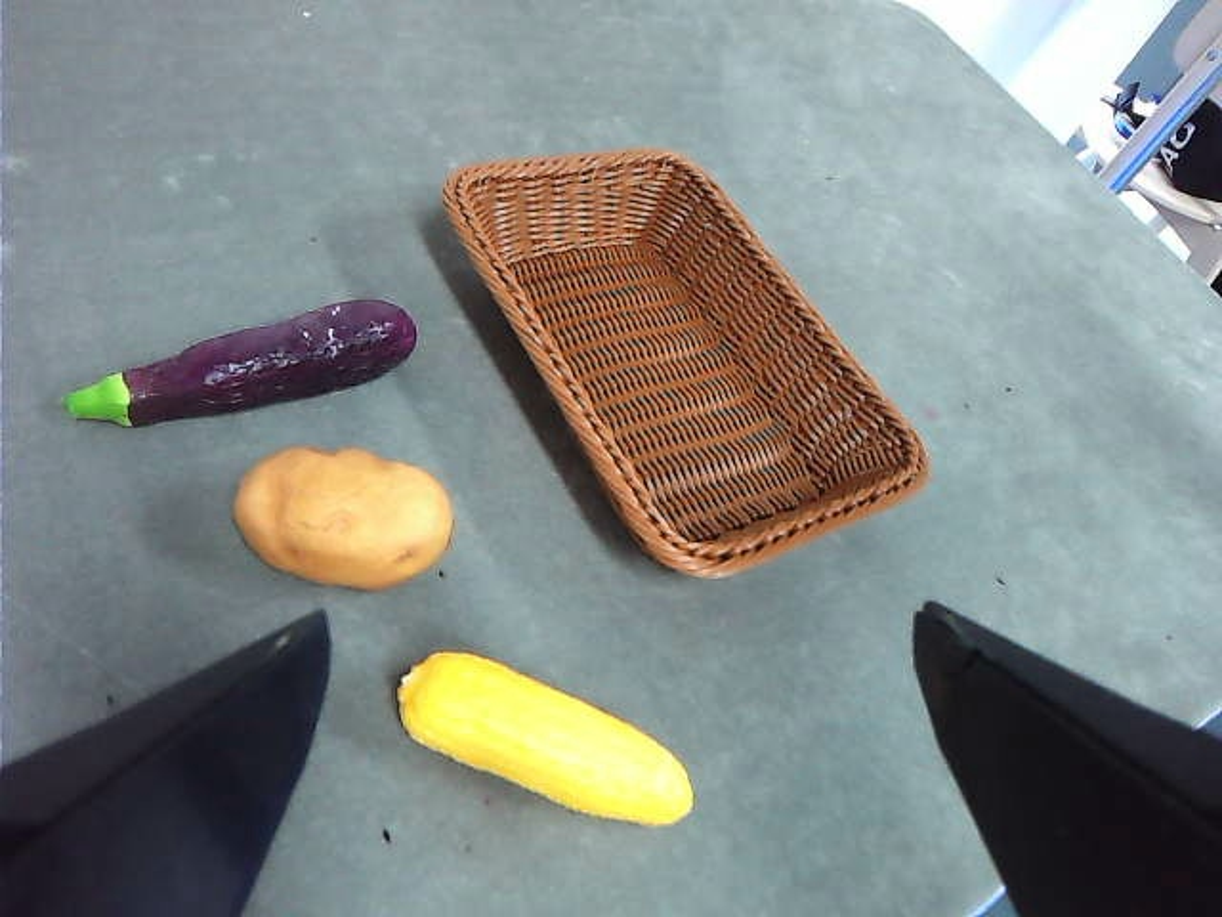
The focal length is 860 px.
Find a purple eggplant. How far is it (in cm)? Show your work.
Position in the image: (254, 362)
Opposite edges: (232, 333), (252, 407)
Apparent size = √((252 - 232)² + (407 - 333)²) = 77 px
Real size ≈ 3.8 cm
Depth = focal length × real size / apparent size = 860 × 3.8 / 77 = 42.4 cm
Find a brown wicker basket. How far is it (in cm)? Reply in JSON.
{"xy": [673, 348], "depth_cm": 57.2}
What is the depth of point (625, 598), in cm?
46.0
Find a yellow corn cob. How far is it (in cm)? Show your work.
Position in the image: (545, 734)
Opposite edges: (402, 678), (692, 805)
Apparent size = √((692 - 402)² + (805 - 678)²) = 317 px
Real size ≈ 13.8 cm
Depth = focal length × real size / apparent size = 860 × 13.8 / 317 = 37.4 cm
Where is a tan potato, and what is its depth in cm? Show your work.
Position in the image: (346, 518)
Opposite edges: (237, 490), (450, 543)
Apparent size = √((450 - 237)² + (543 - 490)²) = 219 px
Real size ≈ 9.4 cm
Depth = focal length × real size / apparent size = 860 × 9.4 / 219 = 36.9 cm
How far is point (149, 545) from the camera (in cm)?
39.8
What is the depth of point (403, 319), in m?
0.482
